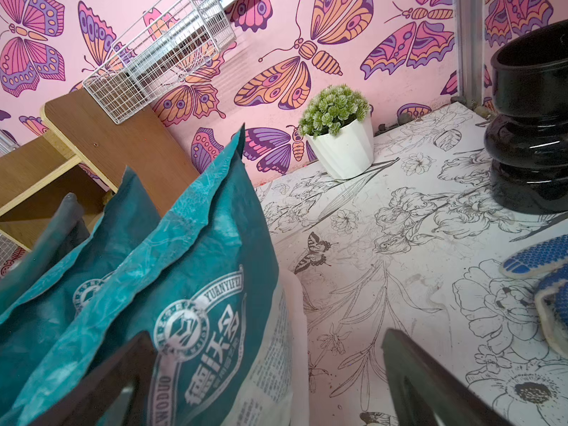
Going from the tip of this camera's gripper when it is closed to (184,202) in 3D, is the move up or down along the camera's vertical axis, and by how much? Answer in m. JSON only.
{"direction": "up", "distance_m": 0.055}

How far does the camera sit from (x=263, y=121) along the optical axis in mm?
633

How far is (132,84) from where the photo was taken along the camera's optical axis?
513 millimetres

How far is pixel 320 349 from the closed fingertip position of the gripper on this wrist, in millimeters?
263

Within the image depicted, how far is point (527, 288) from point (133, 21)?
31.24 inches

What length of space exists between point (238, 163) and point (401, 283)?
28.5 cm

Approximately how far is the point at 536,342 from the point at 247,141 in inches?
24.49

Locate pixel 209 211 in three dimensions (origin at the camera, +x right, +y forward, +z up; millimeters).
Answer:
(-46, 144, 1)

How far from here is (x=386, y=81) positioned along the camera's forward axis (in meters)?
0.574

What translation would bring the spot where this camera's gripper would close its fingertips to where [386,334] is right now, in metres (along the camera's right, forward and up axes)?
(0.046, 0.003, 0.004)

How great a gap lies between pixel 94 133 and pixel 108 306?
425 mm

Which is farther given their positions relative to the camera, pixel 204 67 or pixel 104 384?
pixel 204 67

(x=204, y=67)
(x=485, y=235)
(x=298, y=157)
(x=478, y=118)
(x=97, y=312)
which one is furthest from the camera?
(x=298, y=157)

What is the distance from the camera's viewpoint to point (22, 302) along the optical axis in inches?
5.10

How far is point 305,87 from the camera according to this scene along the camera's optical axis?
582mm

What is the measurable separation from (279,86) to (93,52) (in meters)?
0.450

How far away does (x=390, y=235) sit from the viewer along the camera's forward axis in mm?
400

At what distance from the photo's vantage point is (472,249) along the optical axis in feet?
1.081

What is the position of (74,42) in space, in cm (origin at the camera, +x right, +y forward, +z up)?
(-49.2, 52.1, 37.3)

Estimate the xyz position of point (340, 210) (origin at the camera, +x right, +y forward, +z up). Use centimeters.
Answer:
(11.1, 48.9, 0.6)

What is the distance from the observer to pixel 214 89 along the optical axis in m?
0.580

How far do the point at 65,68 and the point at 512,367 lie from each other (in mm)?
945

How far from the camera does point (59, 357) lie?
90mm

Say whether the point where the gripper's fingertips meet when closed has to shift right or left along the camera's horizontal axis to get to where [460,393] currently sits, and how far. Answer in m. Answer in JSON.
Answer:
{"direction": "right", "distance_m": 0.051}

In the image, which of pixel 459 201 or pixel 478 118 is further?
pixel 478 118

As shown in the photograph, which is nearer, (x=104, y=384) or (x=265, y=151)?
(x=104, y=384)

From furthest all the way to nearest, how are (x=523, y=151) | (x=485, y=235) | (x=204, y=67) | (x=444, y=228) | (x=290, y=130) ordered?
(x=290, y=130) > (x=204, y=67) > (x=444, y=228) > (x=485, y=235) > (x=523, y=151)
